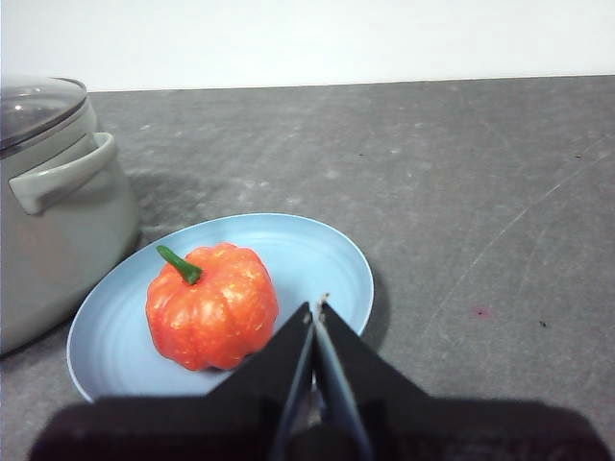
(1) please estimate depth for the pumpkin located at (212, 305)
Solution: about 243 mm
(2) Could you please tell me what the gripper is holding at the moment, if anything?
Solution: Nothing
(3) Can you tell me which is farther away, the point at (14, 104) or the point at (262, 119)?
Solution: the point at (262, 119)
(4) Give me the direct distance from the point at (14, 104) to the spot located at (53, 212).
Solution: about 181 mm
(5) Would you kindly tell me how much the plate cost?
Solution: I can't tell the plate's price from a photo.
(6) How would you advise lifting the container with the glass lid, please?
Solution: Level, by its side handles
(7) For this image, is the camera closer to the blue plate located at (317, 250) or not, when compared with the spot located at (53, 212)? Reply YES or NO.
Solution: NO
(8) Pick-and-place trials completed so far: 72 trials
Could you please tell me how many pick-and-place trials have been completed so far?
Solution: 72 trials
